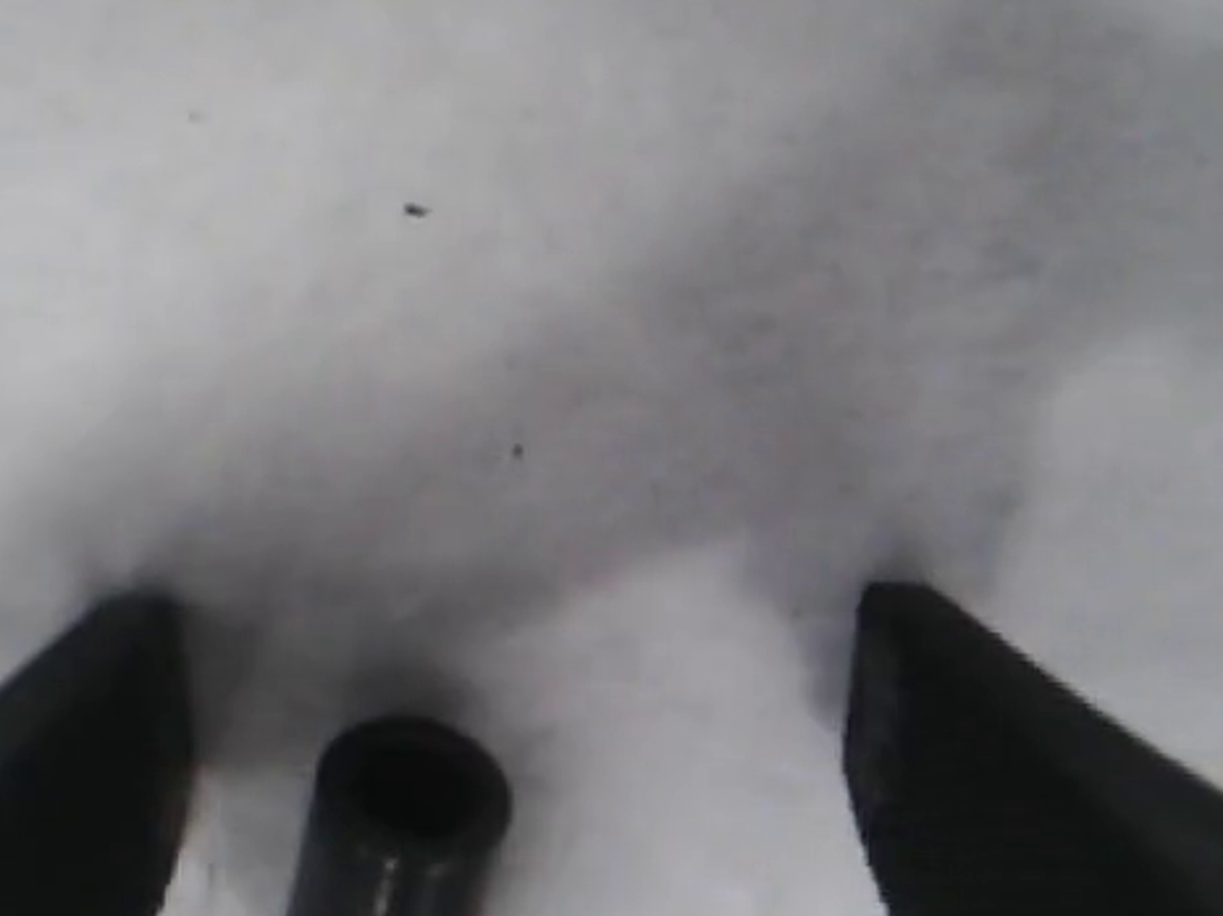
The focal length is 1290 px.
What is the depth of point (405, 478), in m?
0.123
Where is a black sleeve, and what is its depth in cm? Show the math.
Pixel: (408, 854)
Edges: (301, 853), (483, 894)
Size in the image = √((483 − 301)² + (894 − 853)²) = 187 px
Actual size ≈ 1.7 cm
Depth = focal length × actual size / size in the image = 1290 × 1.7 / 187 = 11.7 cm
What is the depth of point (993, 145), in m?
0.114
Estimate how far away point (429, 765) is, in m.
0.127
